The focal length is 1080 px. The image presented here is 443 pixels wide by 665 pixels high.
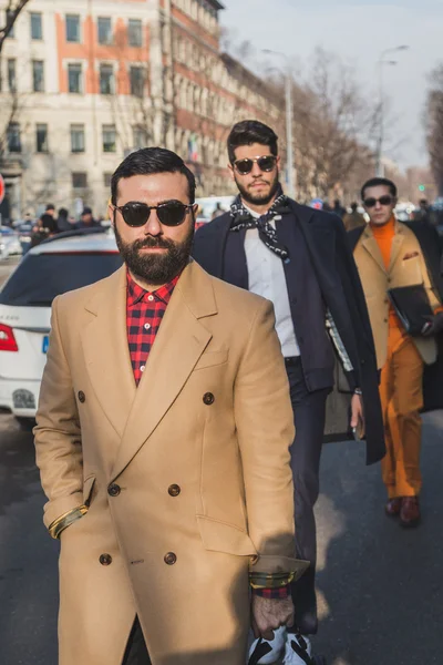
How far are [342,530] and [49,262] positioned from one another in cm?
367

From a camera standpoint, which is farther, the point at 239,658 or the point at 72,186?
the point at 72,186

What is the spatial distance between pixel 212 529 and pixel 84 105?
72.0m

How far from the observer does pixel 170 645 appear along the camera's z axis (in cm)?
252

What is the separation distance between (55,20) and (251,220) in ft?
233

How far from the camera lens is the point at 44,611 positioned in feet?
15.8

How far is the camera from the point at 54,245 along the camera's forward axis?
28.3 ft

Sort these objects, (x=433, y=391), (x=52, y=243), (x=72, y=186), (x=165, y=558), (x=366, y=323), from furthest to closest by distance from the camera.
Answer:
1. (x=72, y=186)
2. (x=52, y=243)
3. (x=433, y=391)
4. (x=366, y=323)
5. (x=165, y=558)

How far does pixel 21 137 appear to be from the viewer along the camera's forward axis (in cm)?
7088

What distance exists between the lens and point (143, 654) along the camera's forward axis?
103 inches

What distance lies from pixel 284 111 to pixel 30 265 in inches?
2302

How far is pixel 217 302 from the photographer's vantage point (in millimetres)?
2682

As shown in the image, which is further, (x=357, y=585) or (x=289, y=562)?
(x=357, y=585)

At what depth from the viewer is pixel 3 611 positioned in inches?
191

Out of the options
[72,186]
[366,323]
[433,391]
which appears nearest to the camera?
[366,323]

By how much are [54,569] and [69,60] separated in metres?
69.6

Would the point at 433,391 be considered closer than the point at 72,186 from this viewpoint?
Yes

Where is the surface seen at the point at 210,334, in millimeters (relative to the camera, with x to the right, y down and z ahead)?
(-25, 4, 2602)

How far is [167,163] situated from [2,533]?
13.0 ft

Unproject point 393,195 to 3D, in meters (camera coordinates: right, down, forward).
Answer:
(1.01, -0.80, 6.35)

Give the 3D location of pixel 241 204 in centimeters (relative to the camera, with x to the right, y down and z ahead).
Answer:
(8, -52, 437)

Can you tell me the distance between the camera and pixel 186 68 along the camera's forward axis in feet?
222

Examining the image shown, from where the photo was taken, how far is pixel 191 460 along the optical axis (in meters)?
2.53
